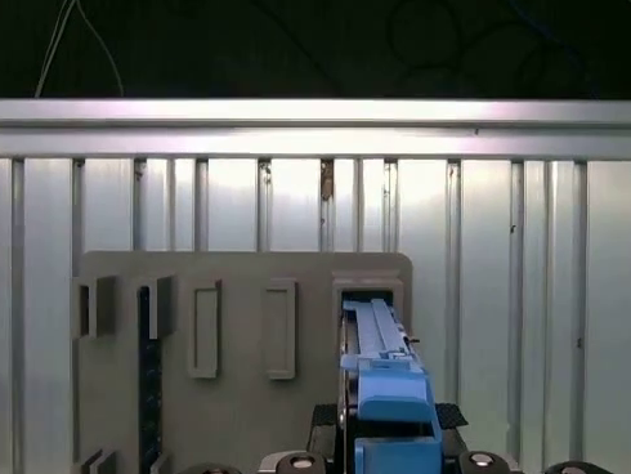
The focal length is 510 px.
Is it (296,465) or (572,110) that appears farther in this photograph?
(572,110)

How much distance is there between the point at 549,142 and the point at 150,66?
1061 mm

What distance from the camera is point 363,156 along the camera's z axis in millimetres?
321

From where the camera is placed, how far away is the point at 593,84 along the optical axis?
43.01 inches

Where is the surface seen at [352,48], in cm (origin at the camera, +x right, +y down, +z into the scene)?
(8.3, -42.2, 113.4)

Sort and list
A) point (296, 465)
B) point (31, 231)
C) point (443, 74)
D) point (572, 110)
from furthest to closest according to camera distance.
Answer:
point (443, 74), point (31, 231), point (572, 110), point (296, 465)

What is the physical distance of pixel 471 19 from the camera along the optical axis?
3.640 feet

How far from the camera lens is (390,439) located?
125mm

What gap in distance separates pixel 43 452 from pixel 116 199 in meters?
0.17

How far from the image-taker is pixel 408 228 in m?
0.32

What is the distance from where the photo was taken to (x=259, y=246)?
1.075 feet

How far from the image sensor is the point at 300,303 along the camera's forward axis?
315mm

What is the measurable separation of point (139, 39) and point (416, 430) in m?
1.24

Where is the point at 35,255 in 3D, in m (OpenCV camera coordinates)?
(-0.179, 0.012, 0.338)

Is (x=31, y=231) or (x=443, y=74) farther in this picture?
(x=443, y=74)

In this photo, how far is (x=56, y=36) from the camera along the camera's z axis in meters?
1.20

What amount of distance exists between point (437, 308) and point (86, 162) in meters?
0.24

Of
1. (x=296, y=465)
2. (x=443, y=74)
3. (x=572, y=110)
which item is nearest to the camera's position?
(x=296, y=465)

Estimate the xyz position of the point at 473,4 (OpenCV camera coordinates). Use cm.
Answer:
(35.2, -51.9, 110.8)

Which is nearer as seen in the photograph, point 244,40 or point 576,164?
point 576,164

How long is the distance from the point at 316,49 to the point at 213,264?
3.059 ft

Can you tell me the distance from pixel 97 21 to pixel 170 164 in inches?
41.07

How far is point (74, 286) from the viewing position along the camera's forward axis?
1.001 feet
